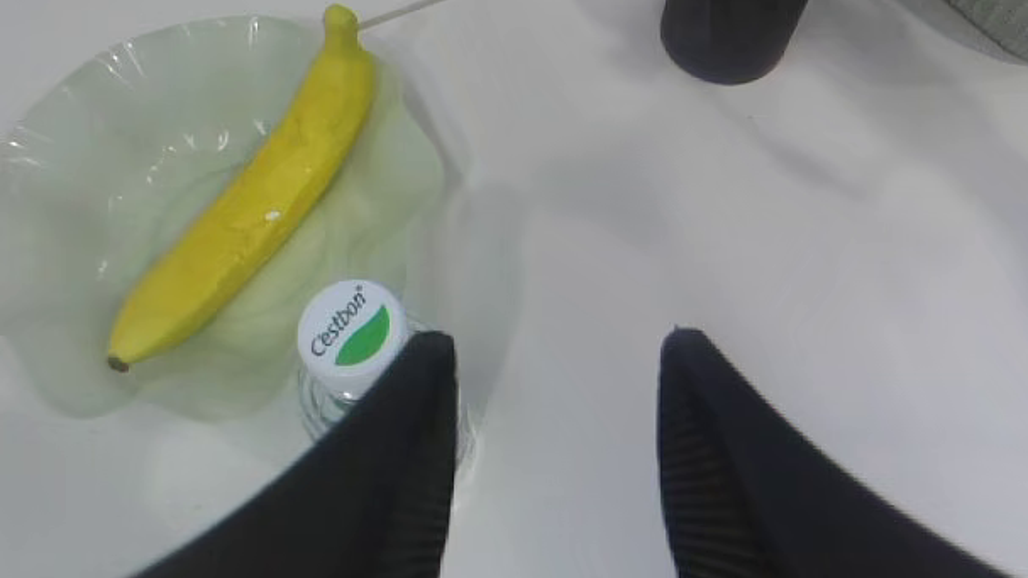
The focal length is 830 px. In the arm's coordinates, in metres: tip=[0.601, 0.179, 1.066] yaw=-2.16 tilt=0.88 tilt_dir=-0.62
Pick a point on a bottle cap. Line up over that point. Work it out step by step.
Bottle cap: pixel (348, 326)
Spot straight below the gripper: (521, 563)
Gap right in the image ≈ -0.056 m
Gap up in the image ≈ 0.049 m
Image right, in the arm's axes = (cos(yaw), sin(yaw)) = (cos(-2.16), sin(-2.16)) = (-0.556, -0.831)
Image up, in the arm's axes = (-sin(yaw), cos(yaw)) = (0.831, -0.556)
Move = gap right * image right + gap up * image up = -0.056 * (-0.556, -0.831) + 0.049 * (0.831, -0.556) = (0.072, 0.019) m
Goal = tip + move = (0.601, 0.179) + (0.072, 0.019) = (0.673, 0.198) m
Length of the move = sqrt(0.072^2 + 0.019^2) = 0.074 m
Lined up before the move (within 0.02 m)? 0.074 >= 0.02, so no
